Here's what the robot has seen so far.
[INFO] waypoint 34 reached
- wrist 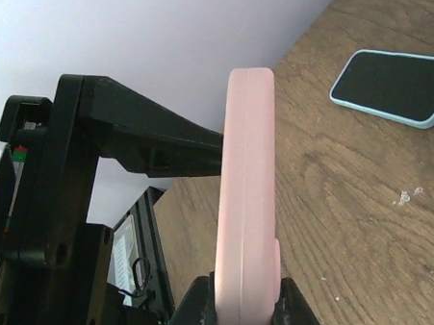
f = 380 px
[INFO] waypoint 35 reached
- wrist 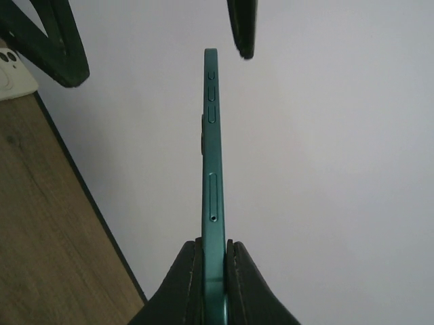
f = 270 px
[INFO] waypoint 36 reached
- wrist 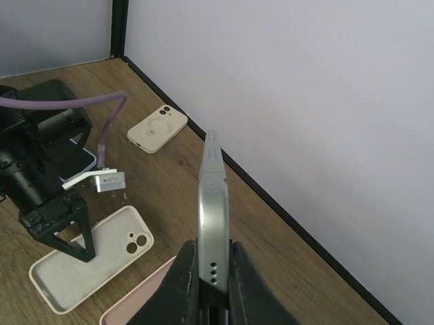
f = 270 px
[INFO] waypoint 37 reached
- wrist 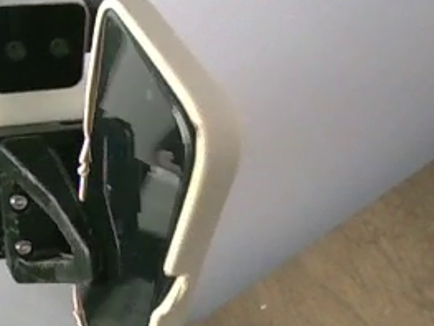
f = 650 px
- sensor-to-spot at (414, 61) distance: 0.792 m
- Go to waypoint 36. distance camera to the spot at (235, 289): 0.067 m
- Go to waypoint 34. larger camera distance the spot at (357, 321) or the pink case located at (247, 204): the spot at (357, 321)
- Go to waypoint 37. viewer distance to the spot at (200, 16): 0.738 m
